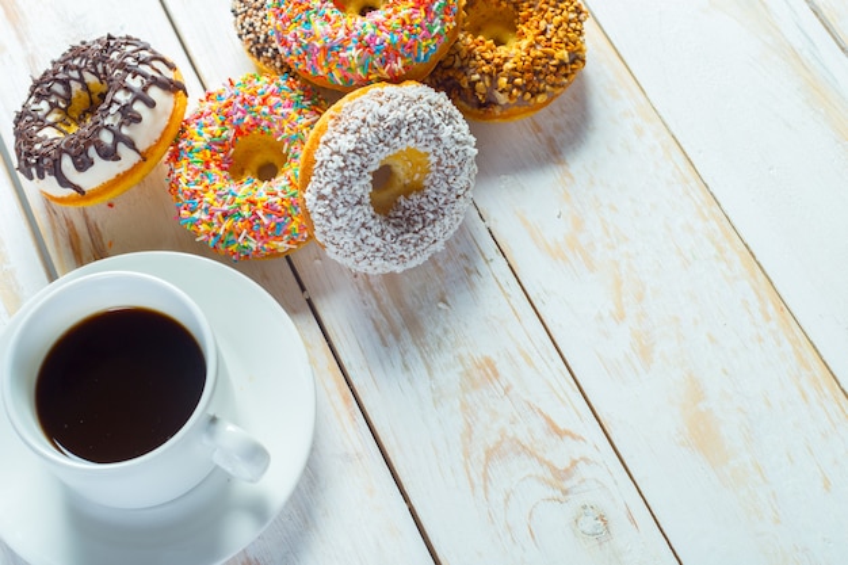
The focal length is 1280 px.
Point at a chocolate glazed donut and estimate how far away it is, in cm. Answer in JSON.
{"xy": [98, 118], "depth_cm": 55.4}
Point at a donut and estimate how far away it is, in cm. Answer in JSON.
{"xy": [388, 176], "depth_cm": 59.7}
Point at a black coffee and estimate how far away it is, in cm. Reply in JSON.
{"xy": [119, 384], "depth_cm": 50.8}
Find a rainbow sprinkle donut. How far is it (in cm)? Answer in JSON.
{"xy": [244, 165], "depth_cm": 60.1}
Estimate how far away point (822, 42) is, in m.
0.634
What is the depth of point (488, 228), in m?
0.604
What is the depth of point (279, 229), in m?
0.567
